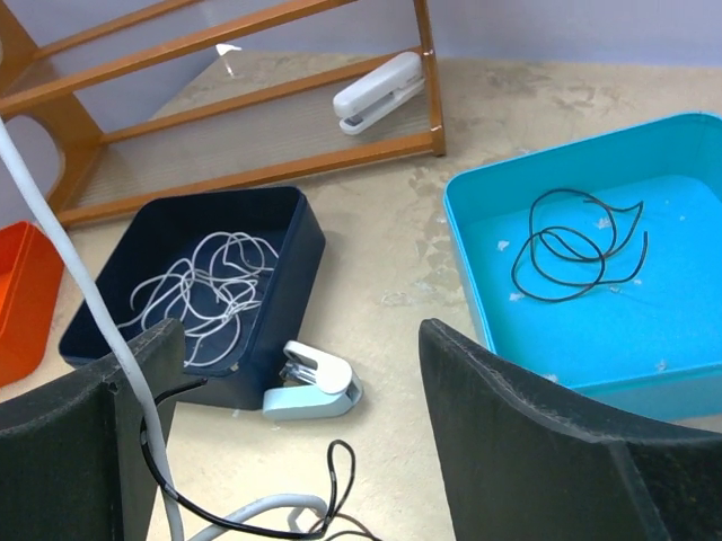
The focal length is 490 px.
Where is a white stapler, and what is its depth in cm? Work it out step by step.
Position in the image: (364, 102)
Edges: (341, 118), (421, 64)
Span in the image = √((421 − 341)² + (118 − 64)²) = 97 px
Actual span ≈ 10.2 cm
Distance from the camera = focal length × actual span / span in the image = 490 × 10.2 / 97 = 51.5 cm
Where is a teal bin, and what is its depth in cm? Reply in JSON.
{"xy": [657, 344], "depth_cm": 29.7}
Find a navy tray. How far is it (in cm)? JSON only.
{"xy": [267, 213], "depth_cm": 46.5}
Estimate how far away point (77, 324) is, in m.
0.416
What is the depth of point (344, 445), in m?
0.326
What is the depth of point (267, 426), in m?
0.356
